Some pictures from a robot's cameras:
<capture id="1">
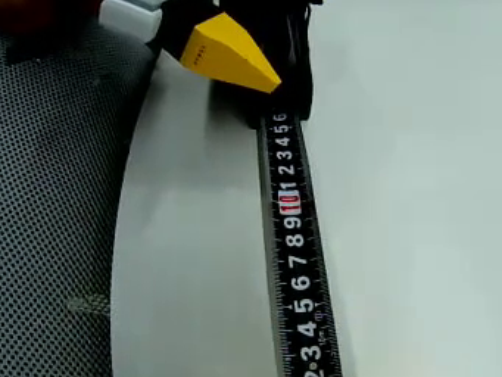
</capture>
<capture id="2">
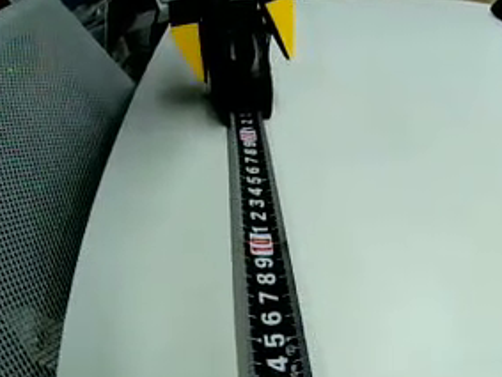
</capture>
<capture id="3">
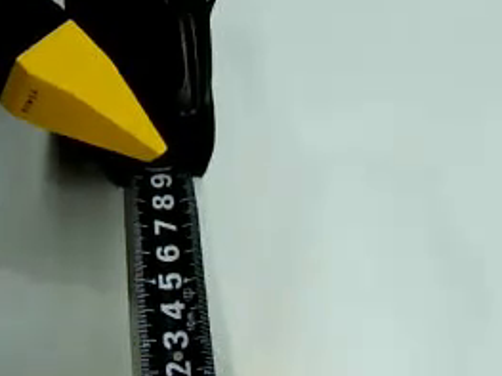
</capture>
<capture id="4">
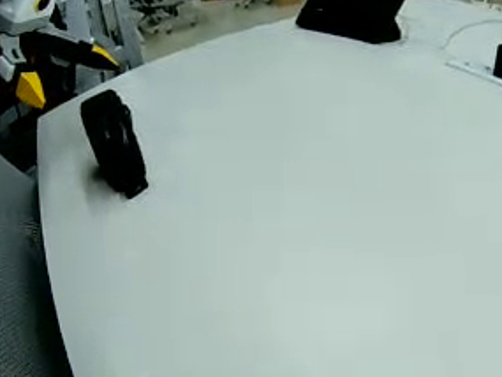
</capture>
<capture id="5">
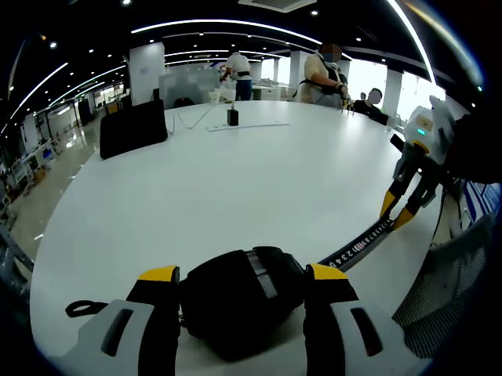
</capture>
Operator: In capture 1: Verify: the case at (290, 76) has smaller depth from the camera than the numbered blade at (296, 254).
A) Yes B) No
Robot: B
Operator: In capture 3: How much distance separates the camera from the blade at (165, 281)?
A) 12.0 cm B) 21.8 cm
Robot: A
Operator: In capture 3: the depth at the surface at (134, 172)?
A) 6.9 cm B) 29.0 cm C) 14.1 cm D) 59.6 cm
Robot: C
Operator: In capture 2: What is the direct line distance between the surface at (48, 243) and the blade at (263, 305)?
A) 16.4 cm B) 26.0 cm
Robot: A
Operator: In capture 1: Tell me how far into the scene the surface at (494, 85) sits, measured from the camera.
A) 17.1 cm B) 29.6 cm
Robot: A
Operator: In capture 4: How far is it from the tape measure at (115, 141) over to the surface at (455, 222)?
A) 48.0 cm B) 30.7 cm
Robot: B
